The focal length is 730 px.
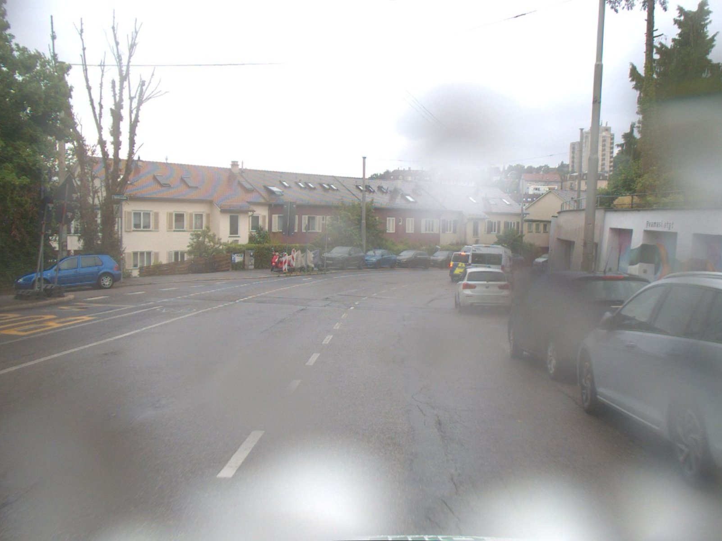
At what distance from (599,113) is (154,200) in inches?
1620

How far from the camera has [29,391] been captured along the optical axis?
8.51m

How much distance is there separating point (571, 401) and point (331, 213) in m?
61.9

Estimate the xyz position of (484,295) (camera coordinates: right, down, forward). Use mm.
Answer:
(3965, 744, 23165)

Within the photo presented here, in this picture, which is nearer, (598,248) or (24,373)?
(24,373)

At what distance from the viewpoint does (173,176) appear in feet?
199

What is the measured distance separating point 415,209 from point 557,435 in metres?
70.8

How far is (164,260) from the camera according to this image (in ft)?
188

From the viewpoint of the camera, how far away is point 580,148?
51.4 meters

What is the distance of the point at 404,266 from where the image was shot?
60882 mm

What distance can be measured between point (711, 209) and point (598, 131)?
810cm

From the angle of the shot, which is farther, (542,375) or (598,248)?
(598,248)

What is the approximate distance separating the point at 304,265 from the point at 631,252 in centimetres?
2788

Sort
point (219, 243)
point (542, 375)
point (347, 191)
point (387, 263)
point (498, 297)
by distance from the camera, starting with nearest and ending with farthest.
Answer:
point (542, 375)
point (498, 297)
point (219, 243)
point (387, 263)
point (347, 191)

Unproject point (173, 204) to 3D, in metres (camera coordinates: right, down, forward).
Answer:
(-14.64, -4.98, 57.74)

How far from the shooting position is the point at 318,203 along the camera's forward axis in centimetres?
6803

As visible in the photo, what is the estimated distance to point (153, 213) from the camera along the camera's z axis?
56.6m

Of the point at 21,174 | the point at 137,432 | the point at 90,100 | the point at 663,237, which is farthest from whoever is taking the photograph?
the point at 90,100

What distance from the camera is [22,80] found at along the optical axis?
18697 mm

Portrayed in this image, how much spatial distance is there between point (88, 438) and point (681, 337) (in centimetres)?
497

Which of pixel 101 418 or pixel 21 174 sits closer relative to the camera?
pixel 101 418

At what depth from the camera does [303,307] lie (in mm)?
22582

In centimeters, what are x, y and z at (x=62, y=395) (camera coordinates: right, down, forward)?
(-329, 132, 821)
